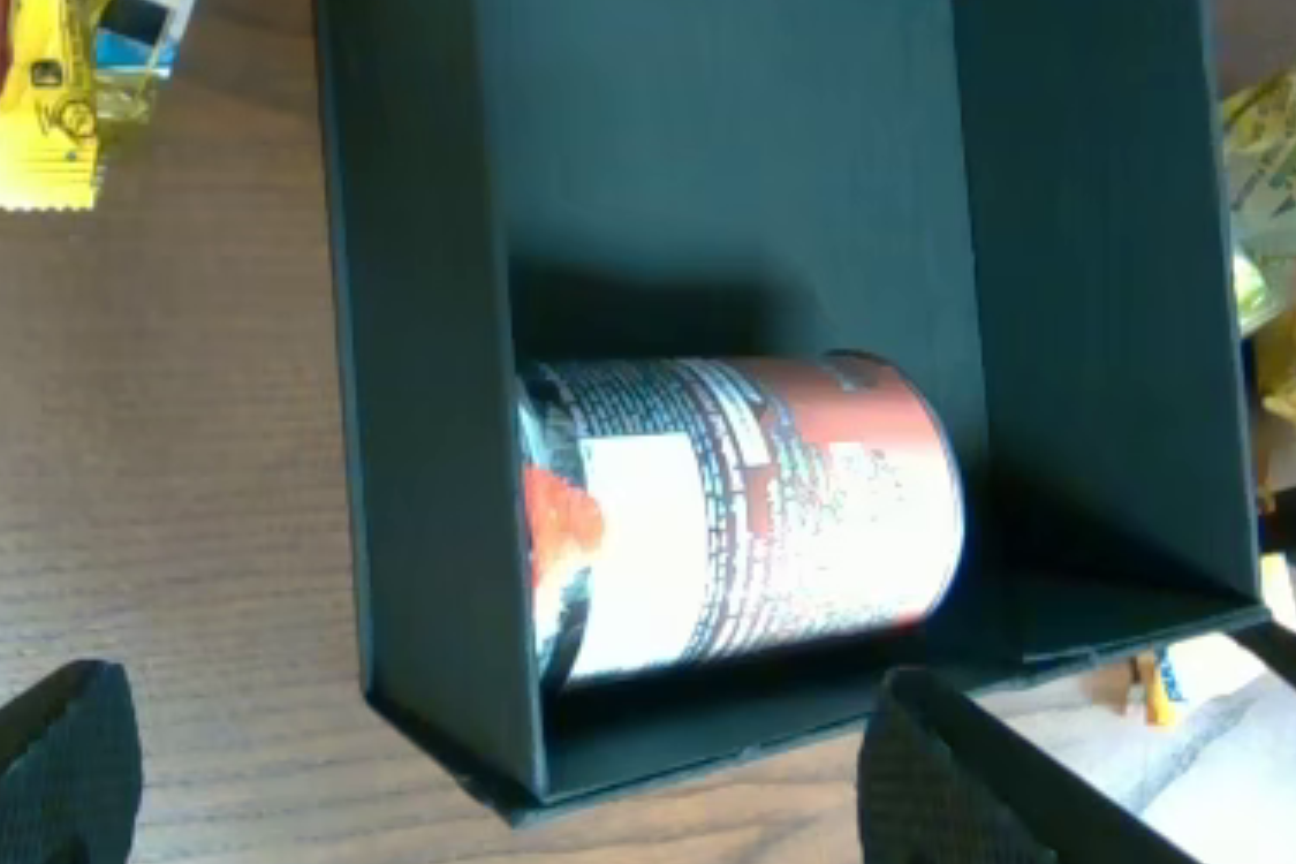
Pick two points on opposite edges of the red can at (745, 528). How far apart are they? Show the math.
Actual size ≈ 5.9 cm
Opposite edges: (732, 359), (755, 652)
Size in the image = √((755 − 732)² + (652 − 359)²) = 294 px
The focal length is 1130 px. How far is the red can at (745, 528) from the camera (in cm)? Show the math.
Distance from the camera = focal length × actual size ÷ size in the image = 1130 × 5.9 ÷ 294 = 22.7 cm
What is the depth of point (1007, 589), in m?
0.29
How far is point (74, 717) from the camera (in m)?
0.08
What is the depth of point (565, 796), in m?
0.18
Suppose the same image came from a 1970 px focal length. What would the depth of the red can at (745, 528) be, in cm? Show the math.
Distance from the camera = focal length × actual size ÷ size in the image = 1970 × 5.9 ÷ 294 = 39.5 cm
